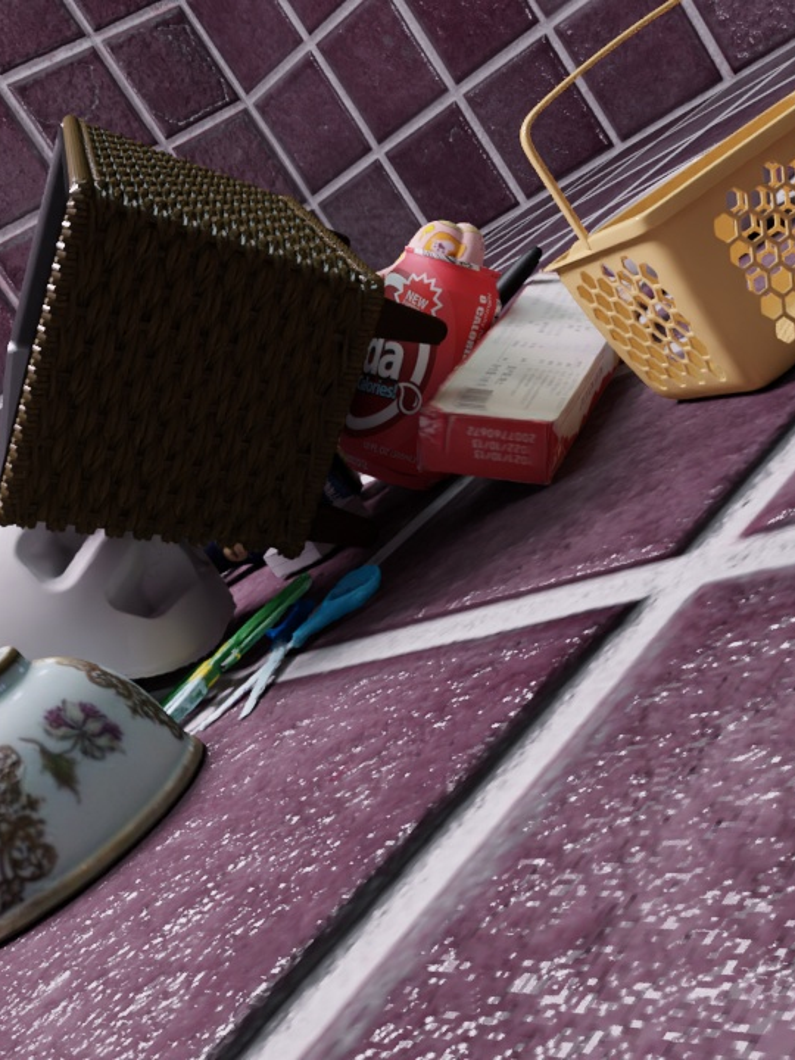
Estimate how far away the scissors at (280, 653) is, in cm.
71.1
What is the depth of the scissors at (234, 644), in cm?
71.0
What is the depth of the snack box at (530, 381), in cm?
80.7
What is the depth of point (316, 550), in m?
0.891
